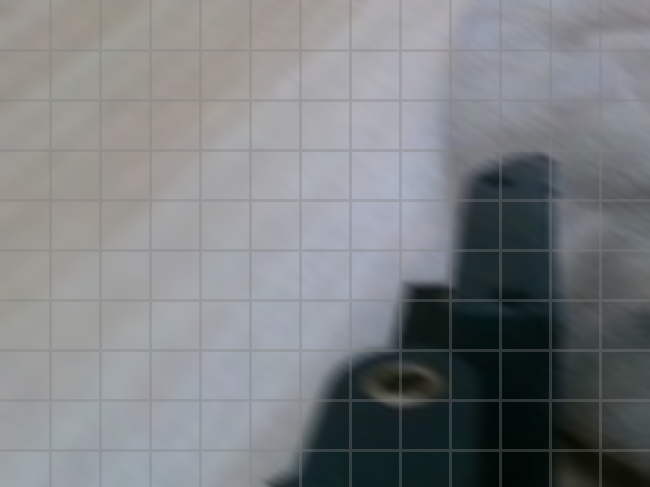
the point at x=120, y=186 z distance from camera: 0.133 meters
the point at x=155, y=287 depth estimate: 0.126 meters
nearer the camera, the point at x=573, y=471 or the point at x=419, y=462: the point at x=419, y=462
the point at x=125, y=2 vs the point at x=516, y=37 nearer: the point at x=516, y=37
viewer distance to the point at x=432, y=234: 0.120 meters
